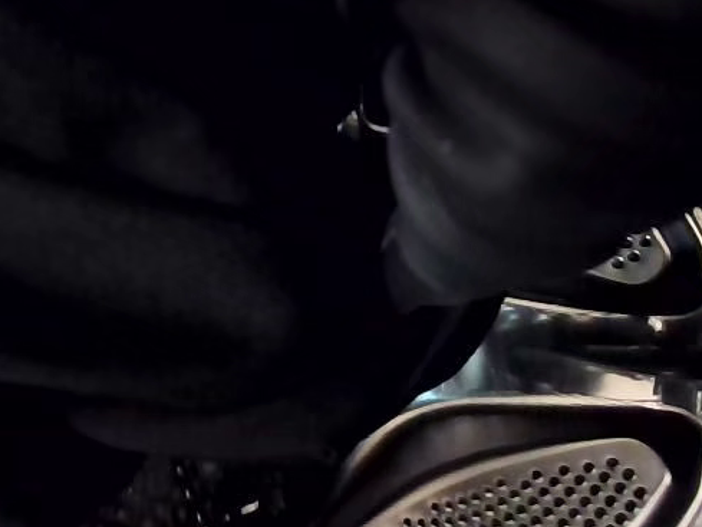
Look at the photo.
### Range to point (85, 220)?
81mm or so.

### Assess if point (89, 252) is at a larger distance from the camera than point (576, 122).
yes

### Of point (616, 62) and point (78, 224), which is a longer way from the camera?
I think point (78, 224).

### What distance separates point (88, 226) from point (89, 252)?
The distance is about 5mm.

